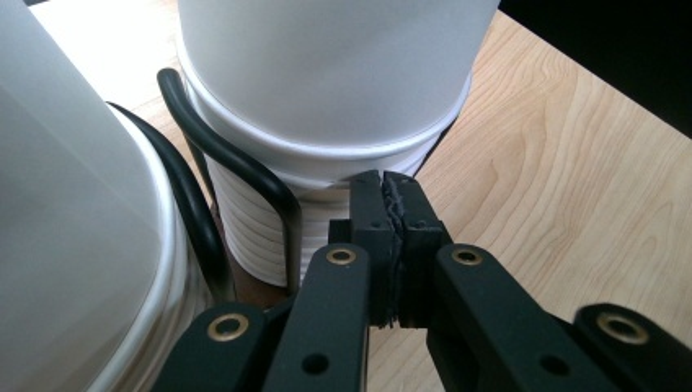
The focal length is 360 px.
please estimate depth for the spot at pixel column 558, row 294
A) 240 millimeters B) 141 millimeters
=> A
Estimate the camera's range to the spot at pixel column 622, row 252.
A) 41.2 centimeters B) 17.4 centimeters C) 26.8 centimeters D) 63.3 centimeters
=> C
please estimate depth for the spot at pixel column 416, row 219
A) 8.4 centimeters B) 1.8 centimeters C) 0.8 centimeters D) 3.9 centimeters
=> A
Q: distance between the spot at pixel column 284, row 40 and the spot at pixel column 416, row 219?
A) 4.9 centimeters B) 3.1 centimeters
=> A
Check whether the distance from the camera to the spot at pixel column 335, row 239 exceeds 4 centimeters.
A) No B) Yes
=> B
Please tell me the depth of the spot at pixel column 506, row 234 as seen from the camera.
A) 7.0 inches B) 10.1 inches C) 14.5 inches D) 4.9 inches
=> B
